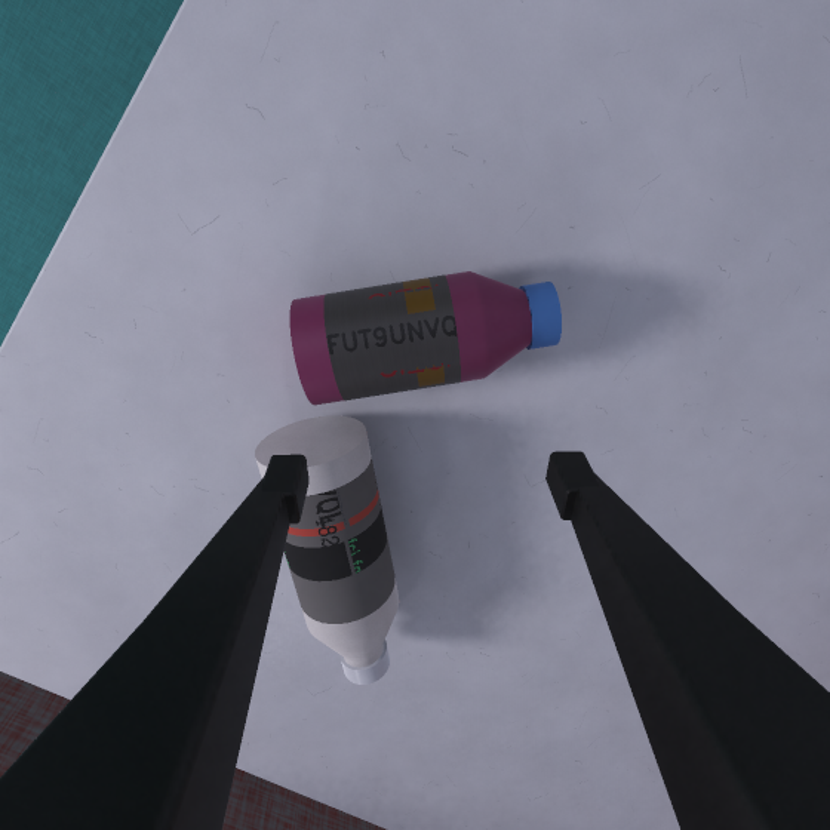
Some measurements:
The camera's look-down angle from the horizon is 66 degrees.
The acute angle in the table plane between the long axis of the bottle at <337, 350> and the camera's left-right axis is 9 degrees.
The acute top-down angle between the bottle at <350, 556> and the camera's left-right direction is 82 degrees.
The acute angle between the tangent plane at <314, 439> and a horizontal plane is 90 degrees.
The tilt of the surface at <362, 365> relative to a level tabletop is 6 degrees.
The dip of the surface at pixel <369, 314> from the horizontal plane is 43 degrees.
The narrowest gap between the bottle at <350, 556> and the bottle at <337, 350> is 2 cm.
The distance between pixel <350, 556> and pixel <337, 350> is 11 cm.
